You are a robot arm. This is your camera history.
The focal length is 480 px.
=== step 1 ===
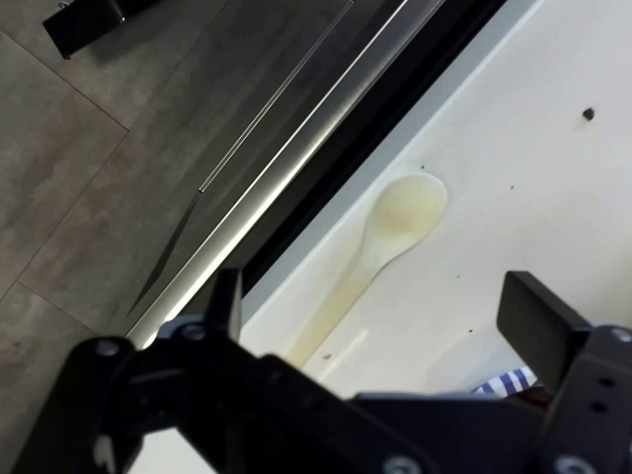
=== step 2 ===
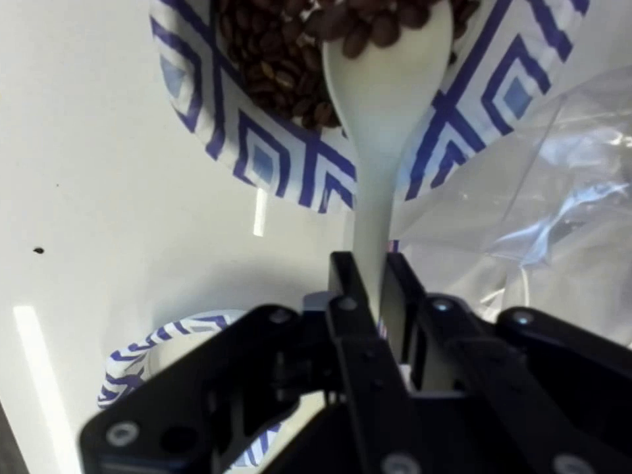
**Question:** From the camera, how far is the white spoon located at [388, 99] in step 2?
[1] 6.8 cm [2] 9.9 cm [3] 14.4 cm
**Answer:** 3

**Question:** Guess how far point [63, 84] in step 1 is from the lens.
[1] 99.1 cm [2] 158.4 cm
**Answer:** 1

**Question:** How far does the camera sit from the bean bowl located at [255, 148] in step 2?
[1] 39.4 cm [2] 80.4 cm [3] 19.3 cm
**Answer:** 3

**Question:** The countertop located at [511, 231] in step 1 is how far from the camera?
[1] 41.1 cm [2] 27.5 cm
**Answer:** 2

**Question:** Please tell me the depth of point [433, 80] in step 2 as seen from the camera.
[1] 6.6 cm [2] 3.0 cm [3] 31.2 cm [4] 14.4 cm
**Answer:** 4

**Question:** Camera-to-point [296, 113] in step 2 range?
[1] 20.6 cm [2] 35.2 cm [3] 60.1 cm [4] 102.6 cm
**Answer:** 1

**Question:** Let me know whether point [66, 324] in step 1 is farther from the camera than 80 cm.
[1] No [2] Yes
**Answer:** 2

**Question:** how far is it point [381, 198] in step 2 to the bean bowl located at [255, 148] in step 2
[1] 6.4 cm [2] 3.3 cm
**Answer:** 1

